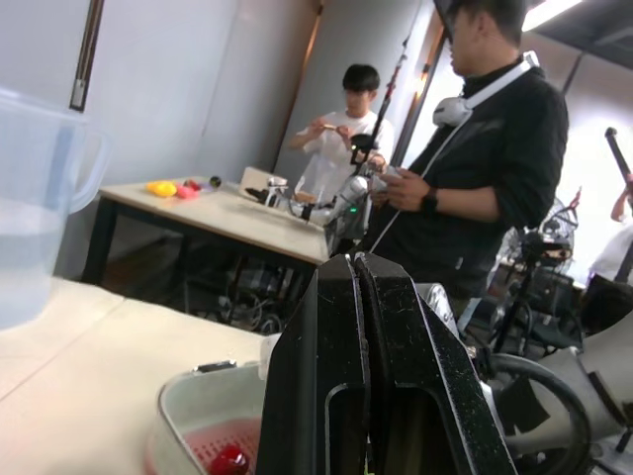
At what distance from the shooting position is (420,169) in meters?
1.07

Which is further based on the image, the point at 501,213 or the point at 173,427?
the point at 501,213

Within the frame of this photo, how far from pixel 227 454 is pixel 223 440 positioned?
38 mm

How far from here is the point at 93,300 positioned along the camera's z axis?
0.58 metres

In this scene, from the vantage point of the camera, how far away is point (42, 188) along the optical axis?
450 mm

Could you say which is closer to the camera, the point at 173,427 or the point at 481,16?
the point at 173,427

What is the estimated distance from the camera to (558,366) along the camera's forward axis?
0.27 m

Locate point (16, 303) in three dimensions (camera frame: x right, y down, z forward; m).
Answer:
(-0.358, 0.077, 0.459)

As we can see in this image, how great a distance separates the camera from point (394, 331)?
0.07 m

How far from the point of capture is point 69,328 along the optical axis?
496 mm

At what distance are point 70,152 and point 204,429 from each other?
0.36 meters

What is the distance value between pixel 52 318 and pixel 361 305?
1.863 feet

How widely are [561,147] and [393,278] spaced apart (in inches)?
40.94

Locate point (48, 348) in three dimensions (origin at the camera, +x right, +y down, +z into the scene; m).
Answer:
(-0.310, 0.128, 0.446)

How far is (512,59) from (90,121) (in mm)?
993

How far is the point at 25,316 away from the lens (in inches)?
18.73

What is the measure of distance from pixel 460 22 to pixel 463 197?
469mm

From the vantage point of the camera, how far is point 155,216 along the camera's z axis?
1.25 metres

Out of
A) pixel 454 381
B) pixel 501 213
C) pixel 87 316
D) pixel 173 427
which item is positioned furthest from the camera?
pixel 501 213

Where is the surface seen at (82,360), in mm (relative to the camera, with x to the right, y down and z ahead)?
(-268, 140, 442)

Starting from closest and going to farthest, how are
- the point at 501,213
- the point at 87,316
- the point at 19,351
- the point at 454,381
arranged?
the point at 454,381 → the point at 19,351 → the point at 87,316 → the point at 501,213

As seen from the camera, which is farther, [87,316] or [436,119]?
[436,119]

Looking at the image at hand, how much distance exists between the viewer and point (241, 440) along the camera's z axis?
36.8 centimetres
